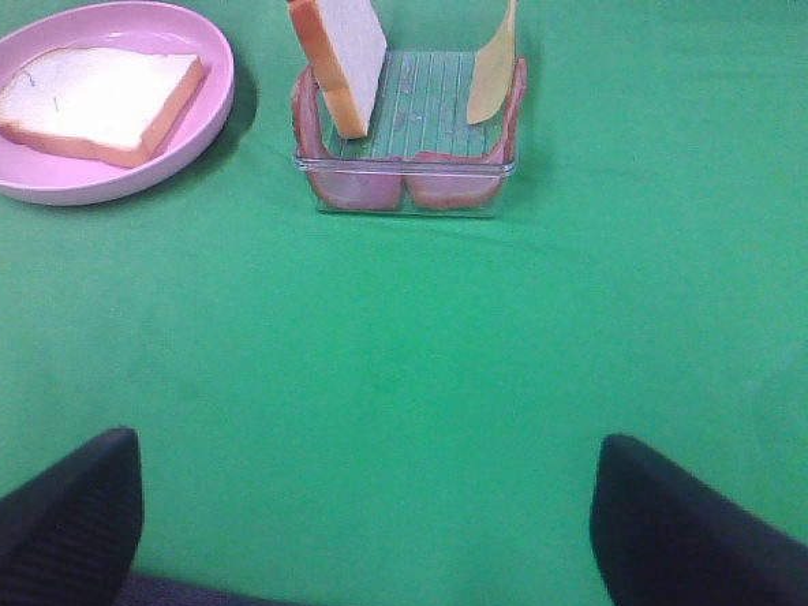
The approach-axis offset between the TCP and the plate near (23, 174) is 0.38 meters.
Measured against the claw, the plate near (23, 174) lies left.
